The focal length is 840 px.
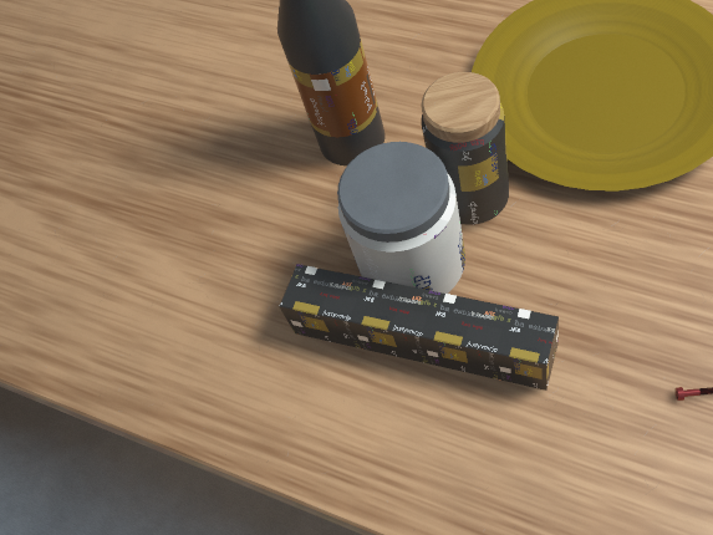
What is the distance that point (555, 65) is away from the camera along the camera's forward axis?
2.472 feet

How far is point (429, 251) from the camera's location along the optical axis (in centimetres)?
59.5

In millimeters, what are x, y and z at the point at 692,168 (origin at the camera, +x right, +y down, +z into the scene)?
(266, -79, 654)

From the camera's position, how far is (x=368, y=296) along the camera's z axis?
619 mm

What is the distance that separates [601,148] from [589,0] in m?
0.163

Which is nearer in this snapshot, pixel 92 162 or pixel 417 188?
pixel 417 188

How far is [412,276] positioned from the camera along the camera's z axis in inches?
24.22

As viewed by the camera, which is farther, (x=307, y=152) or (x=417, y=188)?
(x=307, y=152)

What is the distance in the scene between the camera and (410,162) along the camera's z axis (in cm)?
59.6

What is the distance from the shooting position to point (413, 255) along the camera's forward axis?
59.1 cm

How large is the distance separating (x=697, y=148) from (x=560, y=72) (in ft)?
0.479

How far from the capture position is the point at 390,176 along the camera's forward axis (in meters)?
0.593

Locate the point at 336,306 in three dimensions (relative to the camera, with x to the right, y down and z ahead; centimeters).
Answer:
(-1.4, 2.9, 62.0)

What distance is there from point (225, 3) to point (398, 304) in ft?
1.432

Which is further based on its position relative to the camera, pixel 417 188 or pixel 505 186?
pixel 505 186

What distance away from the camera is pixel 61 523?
1.444 meters

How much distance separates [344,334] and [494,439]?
137 millimetres
